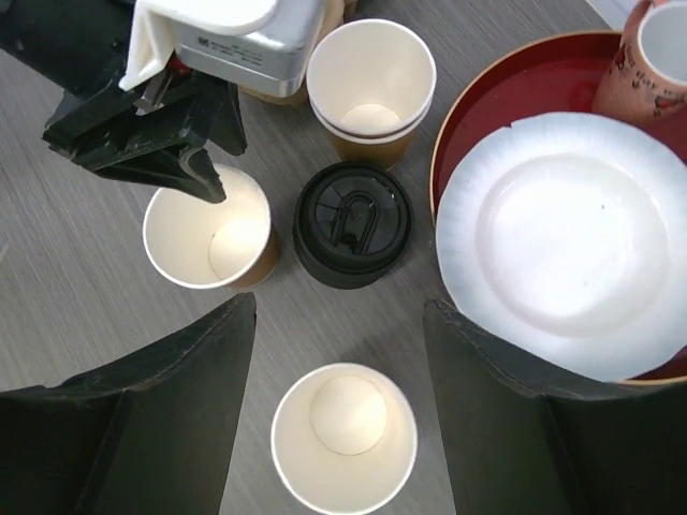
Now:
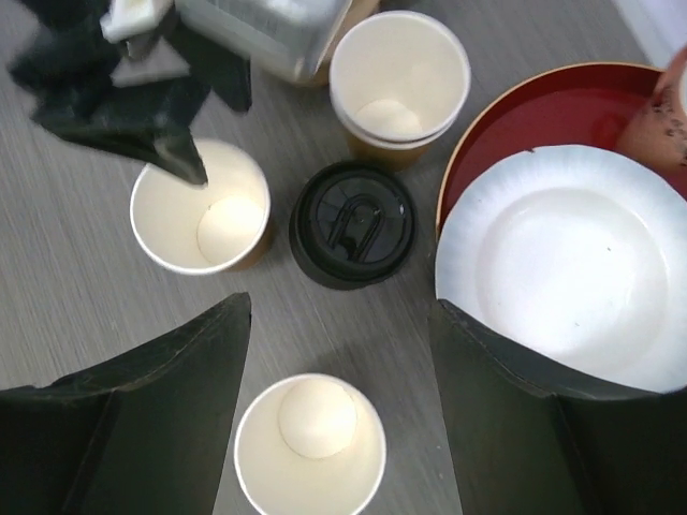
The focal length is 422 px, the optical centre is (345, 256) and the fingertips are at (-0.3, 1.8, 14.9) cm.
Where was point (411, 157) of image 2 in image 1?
[396, 150]
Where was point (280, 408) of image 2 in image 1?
[311, 409]
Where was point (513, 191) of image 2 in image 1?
[499, 166]
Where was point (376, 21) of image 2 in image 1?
[340, 32]
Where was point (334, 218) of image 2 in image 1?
[332, 217]
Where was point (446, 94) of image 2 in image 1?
[417, 86]
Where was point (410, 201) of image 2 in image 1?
[401, 189]
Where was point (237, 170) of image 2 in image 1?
[237, 188]
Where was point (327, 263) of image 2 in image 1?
[331, 260]
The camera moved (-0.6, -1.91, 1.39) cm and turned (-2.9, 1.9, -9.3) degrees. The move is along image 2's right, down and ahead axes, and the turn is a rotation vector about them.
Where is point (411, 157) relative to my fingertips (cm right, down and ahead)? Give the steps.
Same point in image 1: (396, 150)
Lens distortion: small
With the camera's turn undone = (396, 150) rotated by (2.9, -1.9, 9.3) degrees = (401, 136)
Parallax in y = 136 - 157 = -21 px
Pixels from centre = 136 - 256 = -120 px
Depth = (focal length * move down - pixels from centre * move ahead) / parallax = (422 * (-1.91) - (-120) * 1.39) / (-21) = (-806.02 - (-166.8)) / (-21) = -639.22 / (-21) = 30.4 cm
Right of the camera = (x - centre x) * depth / focal length = (411 - 345) * 30.4 / 422 = 4.8 cm
Down from the camera = (y - centre y) * depth / focal length = (157 - 256) * 30.4 / 422 = -7.1 cm
From the fingertips = (right, down, depth) - fingertips = (4.8, -7.1, 30.4) - (-0.3, 1.8, 14.9) = (5.1, -8.9, 15.5) cm
Would closing now pinch that exact spot? no
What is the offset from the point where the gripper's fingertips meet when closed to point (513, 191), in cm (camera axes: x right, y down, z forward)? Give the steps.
Same point in image 1: (499, 166)
Lens distortion: small
With the camera's turn undone = (499, 166) rotated by (2.9, -1.9, 9.3) degrees = (499, 170)
Parallax in y = 170 - 191 = -21 px
Pixels from centre = 170 - 256 = -86 px
Depth = (focal length * move down - pixels from centre * move ahead) / parallax = (422 * (-1.91) - (-86) * 1.39) / (-21) = (-806.02 - (-119.54)) / (-21) = -686.48 / (-21) = 32.7 cm
Right of the camera = (x - centre x) * depth / focal length = (513 - 345) * 32.7 / 422 = 13.0 cm
Down from the camera = (y - centre y) * depth / focal length = (191 - 256) * 32.7 / 422 = -5.0 cm
From the fingertips = (right, down, depth) - fingertips = (13.0, -5.0, 32.7) - (-0.3, 1.8, 14.9) = (13.3, -6.8, 17.8) cm
Would closing now pinch that exact spot? no
